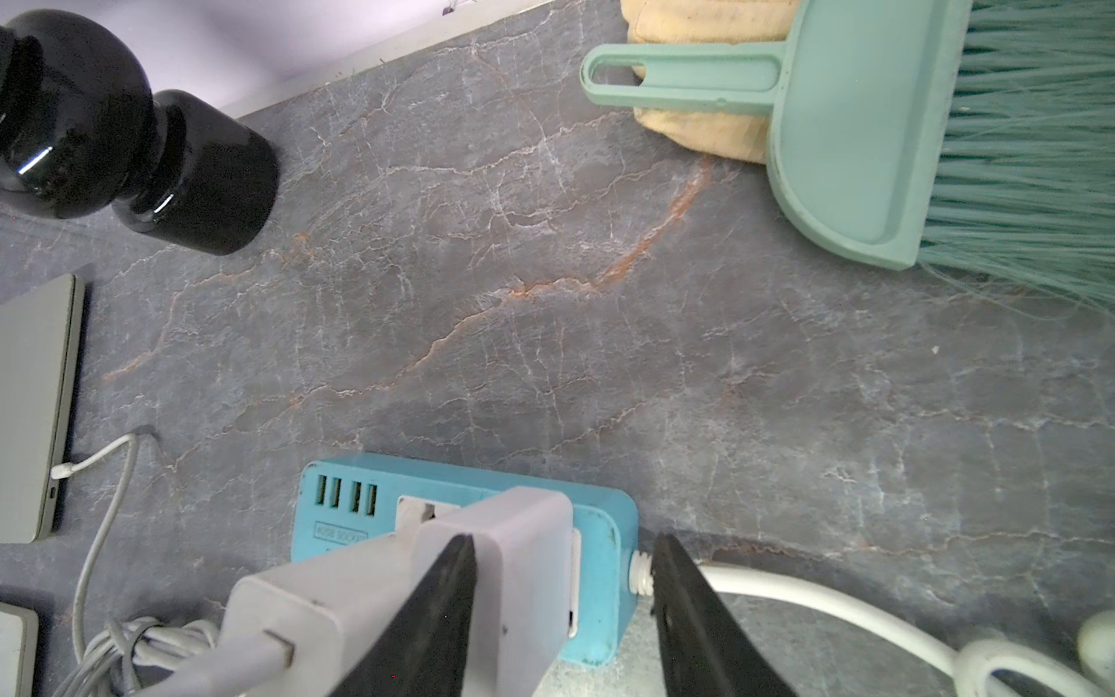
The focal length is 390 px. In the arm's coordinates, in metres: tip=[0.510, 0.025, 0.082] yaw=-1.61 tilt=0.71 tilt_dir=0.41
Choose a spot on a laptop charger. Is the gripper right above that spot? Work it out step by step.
Laptop charger: pixel (518, 530)
Spot straight below the gripper: (601, 521)
Gap right in the picture: about -0.009 m
Gap up in the picture: about 0.008 m (measured parallel to the ground, though from here the point appears below the landing spot)
Picture right, in the arm's axes = (cos(yaw), sin(yaw)) = (cos(-1.61), sin(-1.61)) = (-0.039, -0.999)
Picture up, in the arm's axes = (-sin(yaw), cos(yaw)) = (0.999, -0.039)
Move = gap right * picture right + gap up * picture up = -0.009 * (-0.039, -0.999) + 0.008 * (0.999, -0.039) = (0.008, 0.009) m
Target = tip + move = (0.510, 0.025) + (0.008, 0.009) = (0.518, 0.034) m
Length of the move = sqrt(0.008^2 + 0.009^2) = 0.012 m
Lined up (within 0.02 m)? 0.012 < 0.02, so yes
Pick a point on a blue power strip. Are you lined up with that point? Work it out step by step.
Blue power strip: pixel (457, 478)
Spot straight below the gripper: (601, 521)
Gap right in the picture: about -0.066 m
Gap up in the picture: about 0.007 m
Picture right, in the arm's axes = (cos(yaw), sin(yaw)) = (cos(-1.61), sin(-1.61)) = (-0.039, -0.999)
Picture up, in the arm's axes = (-sin(yaw), cos(yaw)) = (0.999, -0.039)
Move = gap right * picture right + gap up * picture up = -0.066 * (-0.039, -0.999) + 0.007 * (0.999, -0.039) = (0.010, 0.066) m
Target = tip + move = (0.510, 0.025) + (0.010, 0.066) = (0.520, 0.091) m
Length of the move = sqrt(0.010^2 + 0.066^2) = 0.067 m
Lined up (within 0.02 m)? 0.067 >= 0.02, so no
